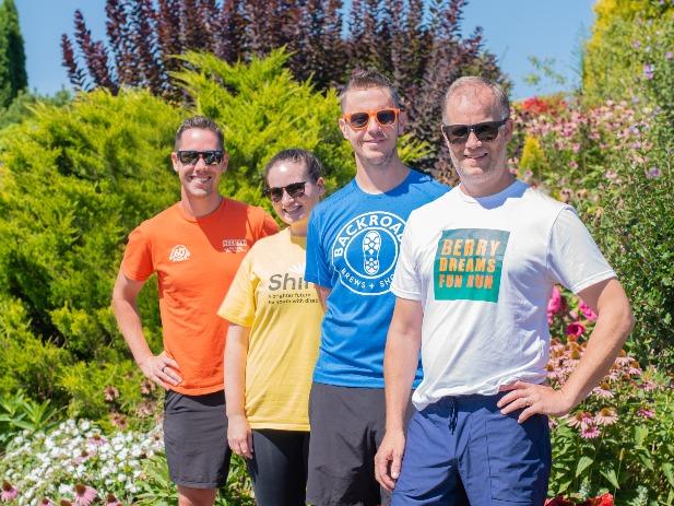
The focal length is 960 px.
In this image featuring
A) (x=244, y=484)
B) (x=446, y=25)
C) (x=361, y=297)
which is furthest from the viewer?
(x=446, y=25)

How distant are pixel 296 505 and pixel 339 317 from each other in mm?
860

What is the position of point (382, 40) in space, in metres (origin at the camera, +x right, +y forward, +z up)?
(0.43, 9.00, 1.99)

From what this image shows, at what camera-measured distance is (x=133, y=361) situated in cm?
660

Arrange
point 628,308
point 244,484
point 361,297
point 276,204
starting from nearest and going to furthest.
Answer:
point 628,308
point 361,297
point 276,204
point 244,484

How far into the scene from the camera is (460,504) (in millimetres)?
2708

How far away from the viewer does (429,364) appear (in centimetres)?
272

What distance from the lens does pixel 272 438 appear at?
3.60 m

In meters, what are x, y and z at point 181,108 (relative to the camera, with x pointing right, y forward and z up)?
(-1.17, 7.28, 1.09)

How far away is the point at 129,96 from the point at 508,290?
5.33m

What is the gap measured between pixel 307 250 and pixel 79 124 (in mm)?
4155

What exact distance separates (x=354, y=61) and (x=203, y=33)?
1.42 meters

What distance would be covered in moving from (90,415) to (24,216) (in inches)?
59.6

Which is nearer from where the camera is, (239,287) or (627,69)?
(239,287)

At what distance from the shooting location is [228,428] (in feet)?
12.0

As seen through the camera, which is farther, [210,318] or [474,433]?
[210,318]

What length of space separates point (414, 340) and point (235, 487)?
8.96ft

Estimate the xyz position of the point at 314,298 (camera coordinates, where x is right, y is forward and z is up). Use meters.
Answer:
(-0.09, 3.56, -0.17)

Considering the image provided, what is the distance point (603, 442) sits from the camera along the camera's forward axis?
14.5 ft

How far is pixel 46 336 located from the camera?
277 inches

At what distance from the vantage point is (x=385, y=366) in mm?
2942

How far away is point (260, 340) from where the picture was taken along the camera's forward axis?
3.65m

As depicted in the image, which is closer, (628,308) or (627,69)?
(628,308)
